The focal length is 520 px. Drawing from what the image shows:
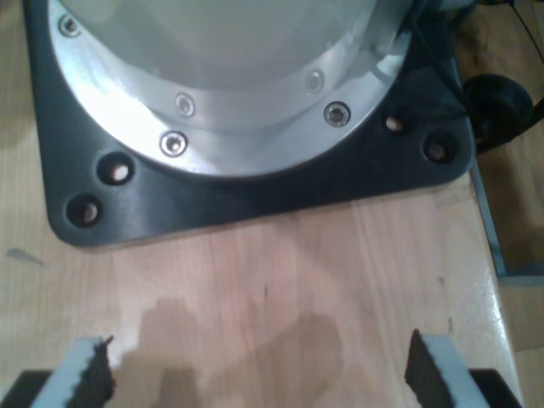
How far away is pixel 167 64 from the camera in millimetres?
127

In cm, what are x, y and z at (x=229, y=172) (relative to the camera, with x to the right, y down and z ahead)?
(-1.4, -1.1, 16.6)

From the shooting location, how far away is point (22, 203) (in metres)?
0.181

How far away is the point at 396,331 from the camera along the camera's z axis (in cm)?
17.3

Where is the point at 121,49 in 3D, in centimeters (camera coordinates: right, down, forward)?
(-3.7, -3.9, 12.8)

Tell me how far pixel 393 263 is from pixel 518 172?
58 mm

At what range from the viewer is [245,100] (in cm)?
14.8

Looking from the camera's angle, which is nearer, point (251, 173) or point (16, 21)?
point (251, 173)

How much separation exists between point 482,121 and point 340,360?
3.64 inches

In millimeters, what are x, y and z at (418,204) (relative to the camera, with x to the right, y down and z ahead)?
(50, -1, 178)

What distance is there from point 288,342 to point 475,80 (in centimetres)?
10.6

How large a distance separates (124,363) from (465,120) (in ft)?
0.458

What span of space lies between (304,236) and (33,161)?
0.323ft

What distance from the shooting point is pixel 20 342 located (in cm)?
17.5

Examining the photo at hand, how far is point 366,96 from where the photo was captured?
166 mm

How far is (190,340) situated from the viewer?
174 mm

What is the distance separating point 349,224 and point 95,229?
8.6cm

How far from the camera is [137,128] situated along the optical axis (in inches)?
6.55

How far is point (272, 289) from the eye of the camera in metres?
0.175
